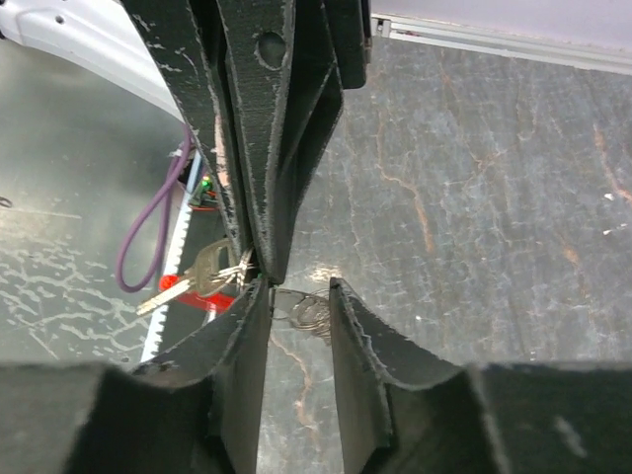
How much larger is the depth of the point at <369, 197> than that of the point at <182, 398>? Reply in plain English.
Depth-wise, the point at <369, 197> exceeds the point at <182, 398> by 464 mm.

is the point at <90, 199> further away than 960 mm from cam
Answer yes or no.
No.

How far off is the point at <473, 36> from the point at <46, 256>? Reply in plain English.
From the point at <46, 256> to the point at <473, 36> it is 622 mm.

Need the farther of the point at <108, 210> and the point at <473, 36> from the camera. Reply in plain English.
Of the point at <108, 210> and the point at <473, 36>, the one sitting further away is the point at <473, 36>.

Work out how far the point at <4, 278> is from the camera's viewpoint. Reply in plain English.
Along the camera's viewing axis, the point at <4, 278> is 468 mm out.

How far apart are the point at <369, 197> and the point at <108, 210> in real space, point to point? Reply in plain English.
The distance from the point at <369, 197> to the point at <108, 210> is 312 mm.

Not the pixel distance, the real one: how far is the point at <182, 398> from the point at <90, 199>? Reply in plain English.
A straight line from the point at <182, 398> to the point at <90, 199> would be 515 mm long.

